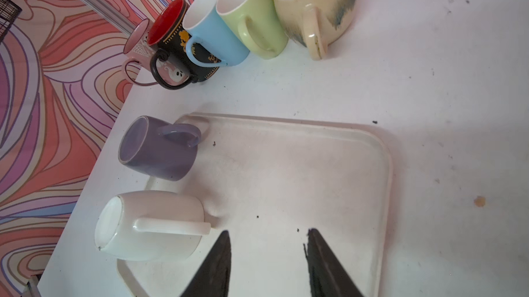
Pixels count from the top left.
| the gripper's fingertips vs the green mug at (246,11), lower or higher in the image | lower |
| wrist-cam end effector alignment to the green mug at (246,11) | left 2.1 cm, up 10.1 cm |
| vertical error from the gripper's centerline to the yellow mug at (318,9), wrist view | up 10.2 cm |
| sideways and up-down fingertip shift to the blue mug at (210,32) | left 8.4 cm, up 7.7 cm |
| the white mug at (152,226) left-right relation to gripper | left |
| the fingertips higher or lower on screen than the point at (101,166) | lower |
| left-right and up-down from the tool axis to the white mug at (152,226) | left 12.2 cm, down 9.8 cm |
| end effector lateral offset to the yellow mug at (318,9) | right 6.1 cm |
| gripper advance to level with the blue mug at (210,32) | 28.0 cm |
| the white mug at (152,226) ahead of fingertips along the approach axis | 8.5 cm |
